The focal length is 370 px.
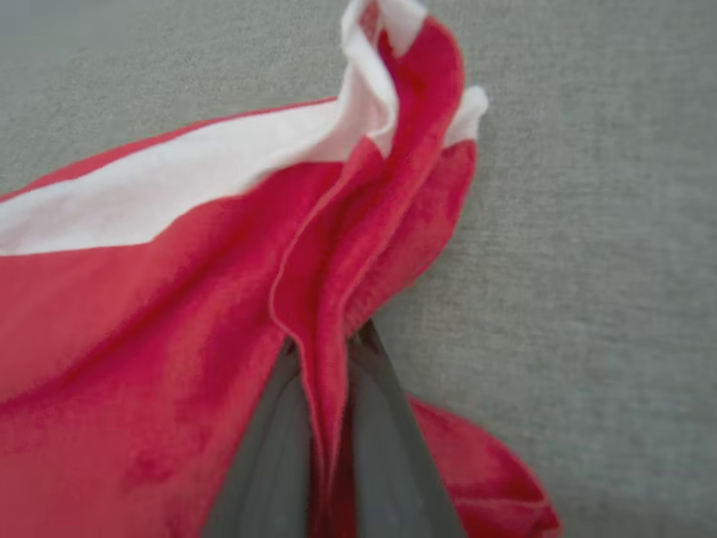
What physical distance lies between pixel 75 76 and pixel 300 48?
114 millimetres

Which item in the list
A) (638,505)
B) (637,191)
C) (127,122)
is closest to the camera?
(638,505)

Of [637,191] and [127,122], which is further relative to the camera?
[127,122]

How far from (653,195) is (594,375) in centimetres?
5.2

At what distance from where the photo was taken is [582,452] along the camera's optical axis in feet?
0.295

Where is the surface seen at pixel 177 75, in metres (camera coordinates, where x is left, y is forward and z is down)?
(0.077, 0.147, -0.083)

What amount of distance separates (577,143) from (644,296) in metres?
0.046

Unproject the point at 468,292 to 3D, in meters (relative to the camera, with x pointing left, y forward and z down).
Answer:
(-0.029, 0.103, 0.006)

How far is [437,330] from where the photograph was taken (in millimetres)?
101

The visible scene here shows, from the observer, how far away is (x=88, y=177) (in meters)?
0.117

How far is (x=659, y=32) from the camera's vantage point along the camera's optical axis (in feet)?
0.401

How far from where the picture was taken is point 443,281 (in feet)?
0.344

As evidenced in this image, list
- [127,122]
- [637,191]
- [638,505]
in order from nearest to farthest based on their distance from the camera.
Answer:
[638,505] < [637,191] < [127,122]

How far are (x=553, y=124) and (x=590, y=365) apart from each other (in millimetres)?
70

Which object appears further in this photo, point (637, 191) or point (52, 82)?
point (52, 82)

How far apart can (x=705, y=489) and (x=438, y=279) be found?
7.3 cm

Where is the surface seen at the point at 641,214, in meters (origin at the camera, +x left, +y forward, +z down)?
(-0.074, 0.104, -0.014)

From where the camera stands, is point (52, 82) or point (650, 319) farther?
point (52, 82)

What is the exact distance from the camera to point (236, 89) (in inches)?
5.46

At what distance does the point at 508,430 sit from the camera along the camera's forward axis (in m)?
0.093

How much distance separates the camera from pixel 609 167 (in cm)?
10.9

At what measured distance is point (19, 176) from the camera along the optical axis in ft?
0.466

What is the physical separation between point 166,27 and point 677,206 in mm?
209
